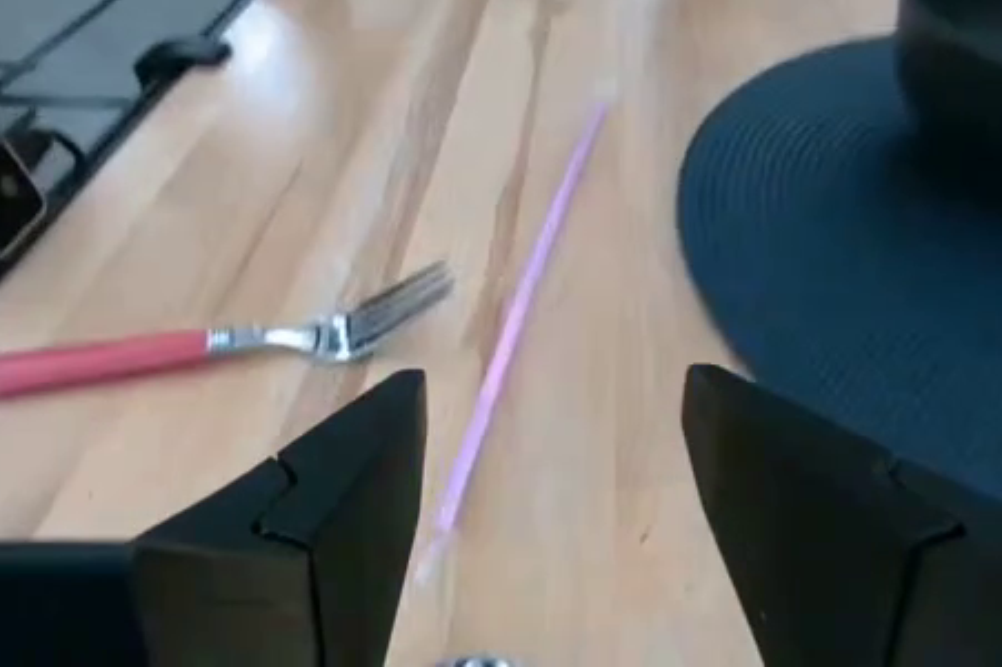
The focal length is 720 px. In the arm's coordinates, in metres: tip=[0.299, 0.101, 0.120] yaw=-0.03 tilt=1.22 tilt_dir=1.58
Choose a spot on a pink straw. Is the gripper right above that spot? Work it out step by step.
Pink straw: pixel (516, 312)
Where the gripper would land: below the picture
Offset right in the picture ≈ -0.008 m
Offset up in the picture ≈ 0.142 m
Picture right, in the arm's axes = (cos(yaw), sin(yaw)) = (cos(-0.03), sin(-0.03)) = (1.000, -0.030)
Picture up, in the arm's axes = (-sin(yaw), cos(yaw)) = (0.030, 1.000)
Move = offset right * picture right + offset up * picture up = -0.008 * (1.000, -0.030) + 0.142 * (0.030, 1.000) = (-0.004, 0.142) m
Target = tip + move = (0.299, 0.101) + (-0.004, 0.142) = (0.295, 0.243) m
Length of the move = sqrt((-0.004)^2 + 0.142^2) = 0.142 m
Lined up (within 0.02 m)? 0.142 >= 0.02, so no
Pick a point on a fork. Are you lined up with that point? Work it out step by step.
Fork: pixel (338, 336)
Where the gripper would land: below the picture
Offset right in the picture ≈ -0.080 m
Offset up in the picture ≈ 0.131 m
Picture right, in the arm's axes = (cos(yaw), sin(yaw)) = (cos(-0.03), sin(-0.03)) = (1.000, -0.030)
Picture up, in the arm's axes = (-sin(yaw), cos(yaw)) = (0.030, 1.000)
Move = offset right * picture right + offset up * picture up = -0.080 * (1.000, -0.030) + 0.131 * (0.030, 1.000) = (-0.076, 0.133) m
Target = tip + move = (0.299, 0.101) + (-0.076, 0.133) = (0.223, 0.234) m
Length of the move = sqrt((-0.076)^2 + 0.133^2) = 0.153 m
Lined up (within 0.02 m)? 0.153 >= 0.02, so no
